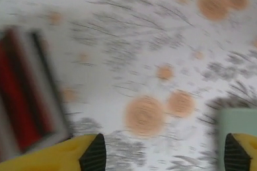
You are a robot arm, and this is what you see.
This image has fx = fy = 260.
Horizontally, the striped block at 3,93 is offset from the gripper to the left.
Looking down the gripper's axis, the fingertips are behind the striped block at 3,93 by 3.3 inches.
